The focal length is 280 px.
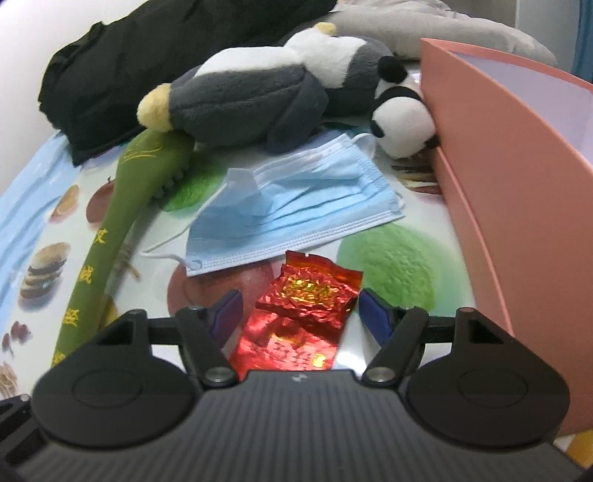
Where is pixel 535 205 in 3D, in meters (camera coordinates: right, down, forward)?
(0.110, -0.012, 0.094)

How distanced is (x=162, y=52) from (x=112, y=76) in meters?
0.101

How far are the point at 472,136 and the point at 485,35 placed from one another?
1.913 ft

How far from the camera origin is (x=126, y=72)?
34.0cm

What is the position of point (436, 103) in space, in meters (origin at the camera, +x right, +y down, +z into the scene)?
(0.130, -0.122, 0.221)

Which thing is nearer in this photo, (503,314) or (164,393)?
(164,393)

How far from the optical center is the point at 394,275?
0.180 m

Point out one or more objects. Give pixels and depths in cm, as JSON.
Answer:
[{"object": "grey-and-white plush toy", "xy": [252, 96], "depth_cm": 24.0}, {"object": "blue face mask", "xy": [293, 208], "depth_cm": 23.2}, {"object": "pink box", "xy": [519, 178], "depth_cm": 10.6}, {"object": "small panda plush", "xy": [402, 122], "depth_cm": 22.1}, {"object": "crinkled red foil packet", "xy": [297, 315], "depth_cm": 13.8}]

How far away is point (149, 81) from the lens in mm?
349

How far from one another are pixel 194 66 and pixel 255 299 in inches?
14.86

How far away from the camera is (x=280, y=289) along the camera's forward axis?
5.75 inches

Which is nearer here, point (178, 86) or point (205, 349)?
point (205, 349)

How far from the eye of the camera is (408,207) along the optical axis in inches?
8.81

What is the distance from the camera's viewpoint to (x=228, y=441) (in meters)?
0.037

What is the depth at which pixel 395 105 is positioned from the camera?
226 mm

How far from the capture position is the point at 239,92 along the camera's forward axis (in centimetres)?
23.4

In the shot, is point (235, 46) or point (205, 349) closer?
point (205, 349)

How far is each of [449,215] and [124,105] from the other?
486 millimetres
